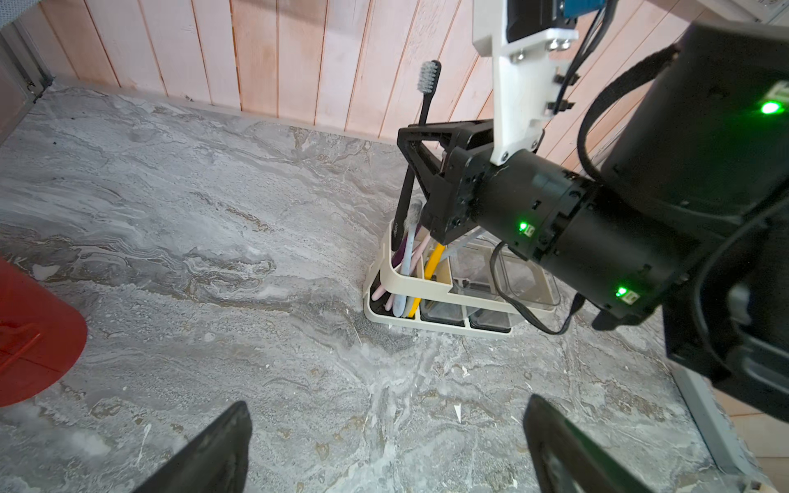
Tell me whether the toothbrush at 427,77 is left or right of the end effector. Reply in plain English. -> Easy: right.
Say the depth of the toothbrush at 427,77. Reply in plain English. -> Estimated at 0.199 metres.
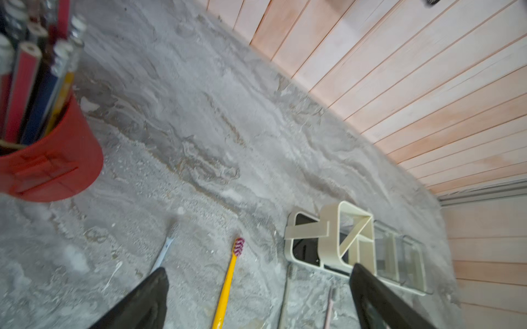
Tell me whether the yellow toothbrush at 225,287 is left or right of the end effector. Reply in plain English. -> Easy: left.
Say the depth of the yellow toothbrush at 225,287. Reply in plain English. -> Estimated at 0.253 metres.
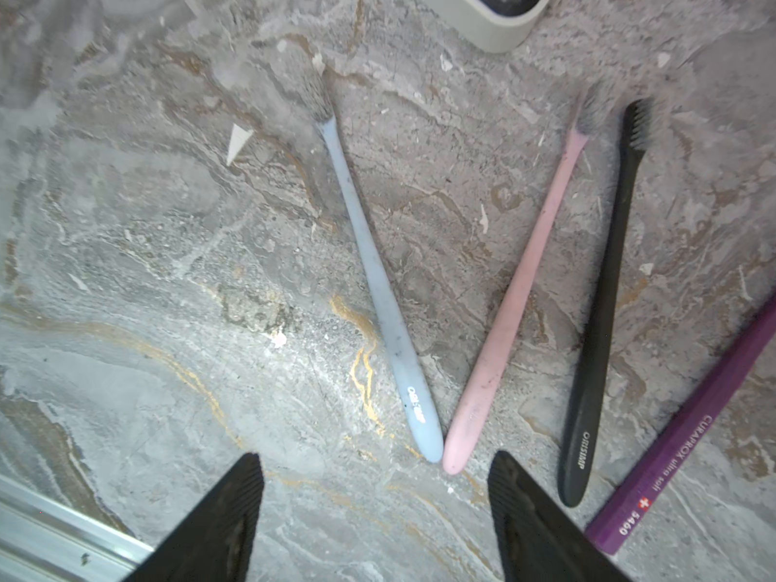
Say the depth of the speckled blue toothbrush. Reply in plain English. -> Estimated at 0.163 metres.
